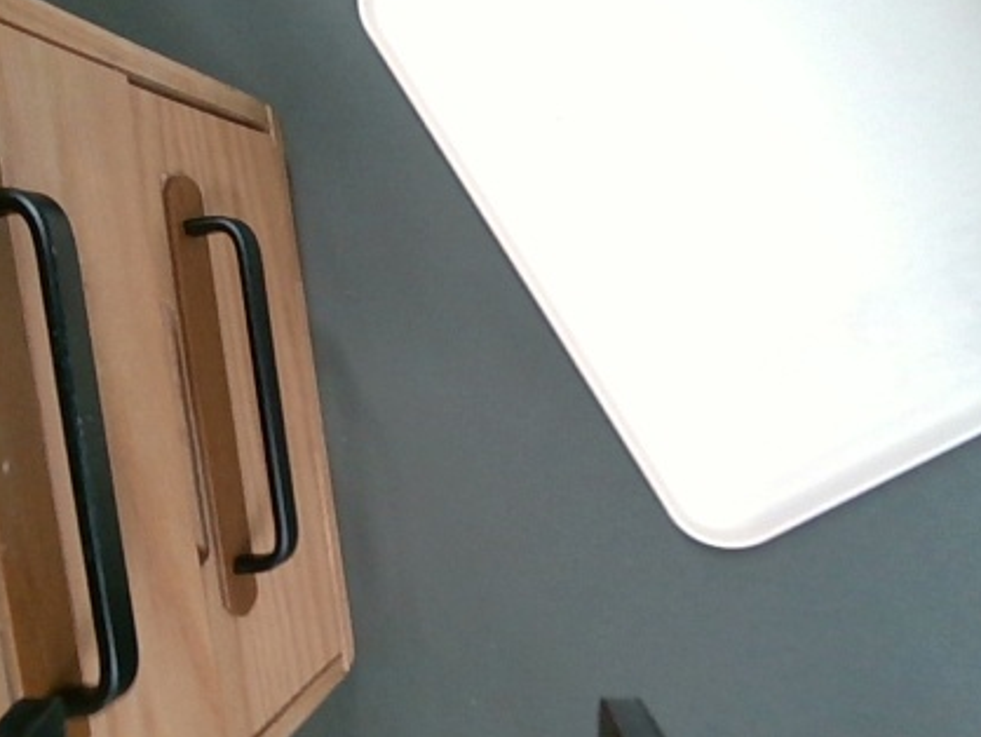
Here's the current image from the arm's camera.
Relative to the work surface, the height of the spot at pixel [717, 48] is 0.0 centimetres.
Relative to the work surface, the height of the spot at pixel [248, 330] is 11.6 centimetres.
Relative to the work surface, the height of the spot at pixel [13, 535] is 28.8 centimetres.
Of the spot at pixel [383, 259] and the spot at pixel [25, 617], the spot at pixel [25, 617] is higher.
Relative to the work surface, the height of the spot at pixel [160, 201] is 15.7 centimetres.
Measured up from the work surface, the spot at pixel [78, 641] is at 27.1 centimetres.
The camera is 50.7 centimetres above the work surface.
